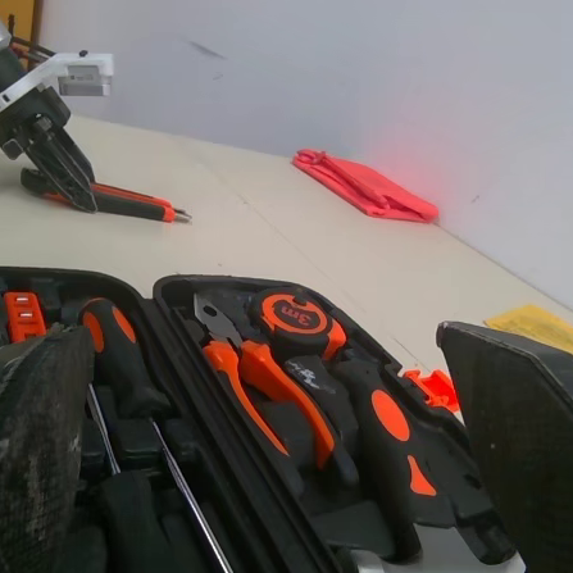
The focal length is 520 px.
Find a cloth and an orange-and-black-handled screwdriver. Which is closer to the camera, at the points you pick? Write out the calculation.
Cloth: pixel (363, 186), depth ≈ 76.1 cm
Orange-and-black-handled screwdriver: pixel (121, 359), depth ≈ 25.6 cm
Compare the depths: 25.6 < 76.1
Closer: orange-and-black-handled screwdriver
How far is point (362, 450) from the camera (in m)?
0.259
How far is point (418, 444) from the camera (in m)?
0.262
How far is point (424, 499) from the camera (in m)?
0.231
